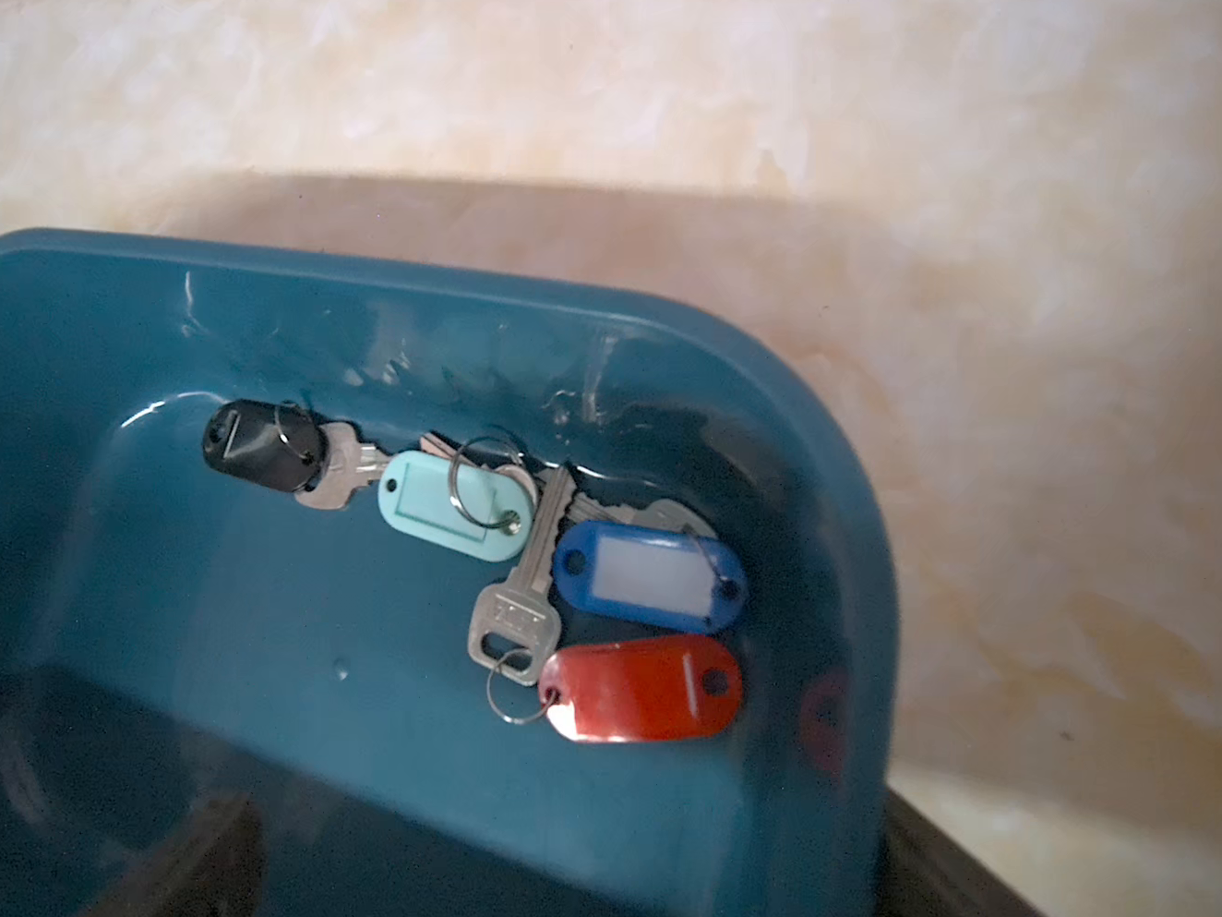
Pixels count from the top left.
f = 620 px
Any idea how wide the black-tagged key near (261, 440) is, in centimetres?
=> ~2.4 cm
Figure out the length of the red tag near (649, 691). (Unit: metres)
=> ~0.047 m
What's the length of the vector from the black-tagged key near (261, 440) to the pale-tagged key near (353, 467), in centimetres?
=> ~3.0 cm
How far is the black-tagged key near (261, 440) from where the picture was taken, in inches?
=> ~7.6 in
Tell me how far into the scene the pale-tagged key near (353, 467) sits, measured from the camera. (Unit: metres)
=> ~0.191 m
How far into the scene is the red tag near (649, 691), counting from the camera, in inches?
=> ~6.0 in
